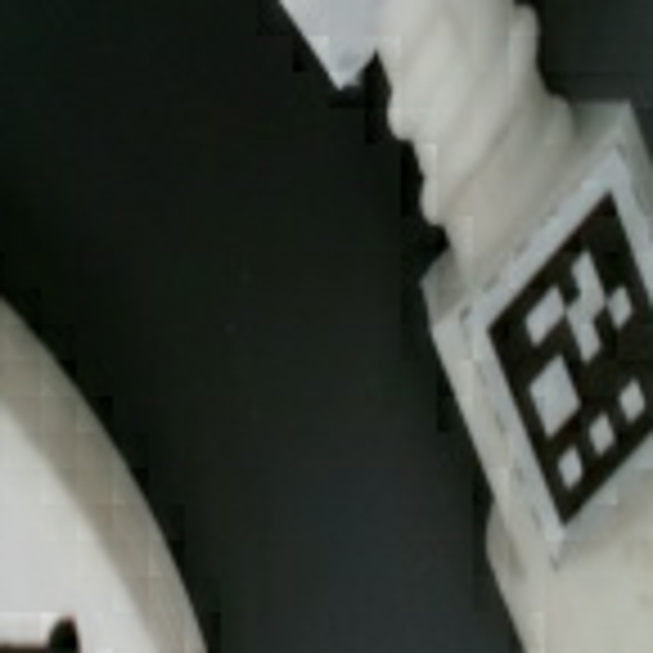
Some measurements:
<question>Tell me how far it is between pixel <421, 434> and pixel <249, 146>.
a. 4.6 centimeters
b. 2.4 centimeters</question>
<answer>a</answer>
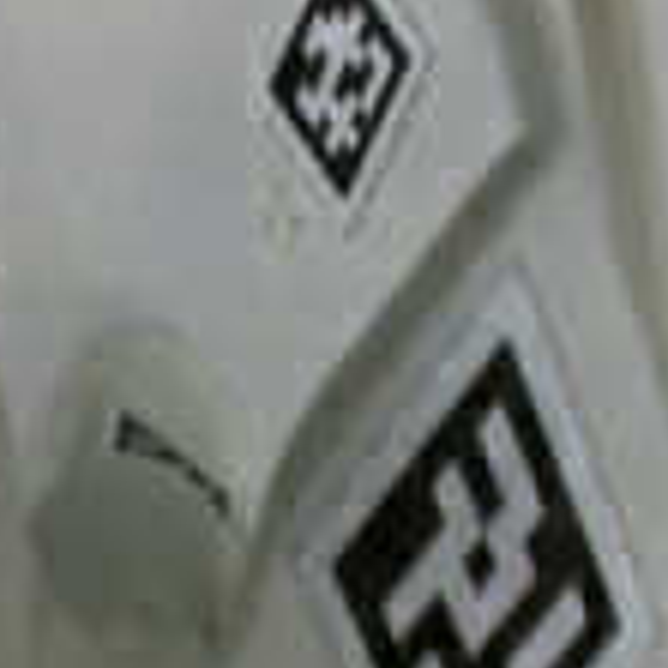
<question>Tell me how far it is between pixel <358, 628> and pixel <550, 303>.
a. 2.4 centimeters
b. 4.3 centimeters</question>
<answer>a</answer>
